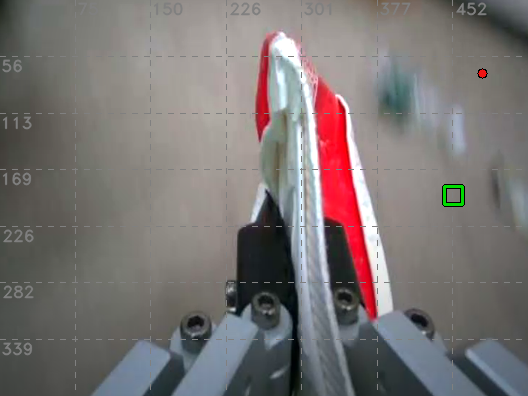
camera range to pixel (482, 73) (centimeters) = 89.7
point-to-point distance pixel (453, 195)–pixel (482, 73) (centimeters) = 46.7
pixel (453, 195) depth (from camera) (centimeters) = 56.8
